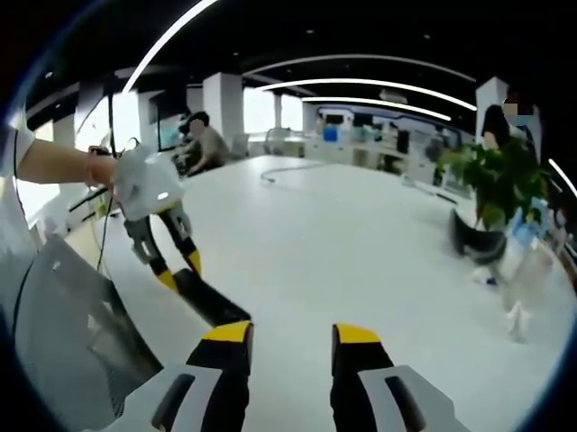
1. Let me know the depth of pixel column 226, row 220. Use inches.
17.5 inches
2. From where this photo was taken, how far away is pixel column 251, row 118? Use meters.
3.931 meters
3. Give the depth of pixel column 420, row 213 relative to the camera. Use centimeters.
48.7 centimeters
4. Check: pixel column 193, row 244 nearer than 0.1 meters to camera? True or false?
false
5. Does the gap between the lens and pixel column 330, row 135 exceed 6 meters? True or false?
false
